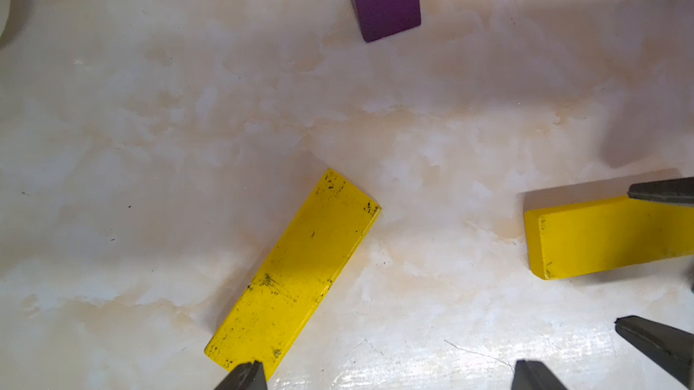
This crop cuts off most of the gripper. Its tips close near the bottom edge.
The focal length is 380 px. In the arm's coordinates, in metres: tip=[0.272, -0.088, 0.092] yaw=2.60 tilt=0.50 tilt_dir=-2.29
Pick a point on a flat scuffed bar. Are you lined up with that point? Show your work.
Flat scuffed bar: pixel (295, 270)
Spot straight below the gripper: (369, 291)
Gap right in the picture ≈ -0.033 m
Gap up in the picture ≈ 0.014 m
Picture right, in the arm's axes = (cos(yaw), sin(yaw)) = (cos(2.60), sin(2.60)) = (-0.857, 0.516)
Picture up, in the arm's axes = (-sin(yaw), cos(yaw)) = (-0.516, -0.857)
Move = gap right · picture right + gap up · picture up = -0.033 · (-0.857, 0.516) + 0.014 · (-0.516, -0.857) = (0.021, -0.029) m
Goal = tip + move = (0.272, -0.088) + (0.021, -0.029) = (0.293, -0.117) m
Length of the move = √(0.021² + (-0.029)²) = 0.036 m
Lined up (within 0.02 m)? 0.036 ≥ 0.02, so no
